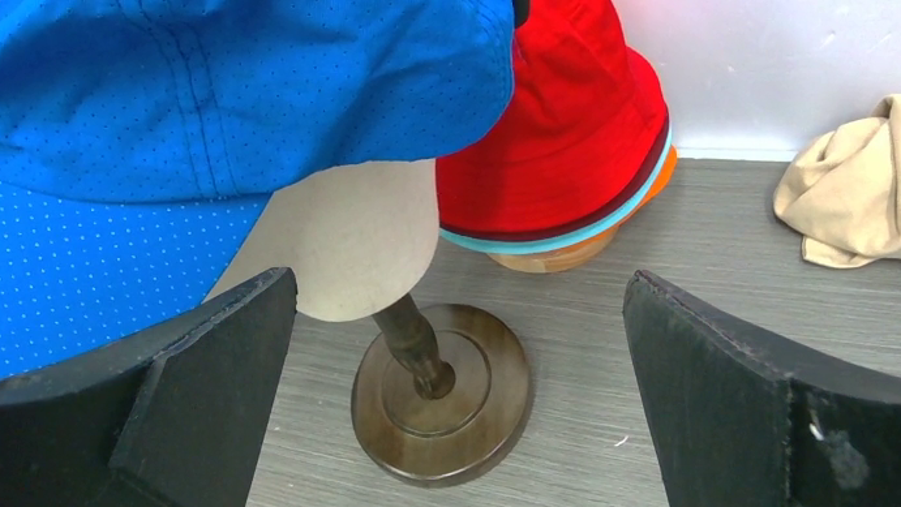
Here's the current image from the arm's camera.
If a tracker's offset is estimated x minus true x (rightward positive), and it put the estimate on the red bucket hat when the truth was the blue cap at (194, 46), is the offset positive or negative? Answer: positive
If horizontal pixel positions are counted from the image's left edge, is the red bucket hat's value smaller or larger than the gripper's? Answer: larger
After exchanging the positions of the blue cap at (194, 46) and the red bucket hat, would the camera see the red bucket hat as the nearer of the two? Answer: yes
